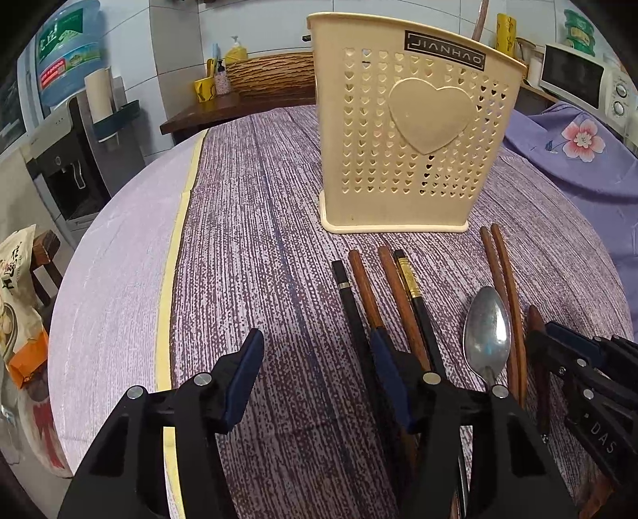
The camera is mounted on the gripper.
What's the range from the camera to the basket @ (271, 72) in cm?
52.6 cm
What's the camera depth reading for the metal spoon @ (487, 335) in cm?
11.0 cm
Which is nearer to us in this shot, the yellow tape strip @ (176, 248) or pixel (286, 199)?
the yellow tape strip @ (176, 248)
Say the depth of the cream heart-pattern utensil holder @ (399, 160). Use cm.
14.1 cm
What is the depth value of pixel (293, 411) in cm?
10.7 cm
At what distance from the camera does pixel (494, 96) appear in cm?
9.4 cm
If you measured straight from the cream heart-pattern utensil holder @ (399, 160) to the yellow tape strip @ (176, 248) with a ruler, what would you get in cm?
18.8 cm
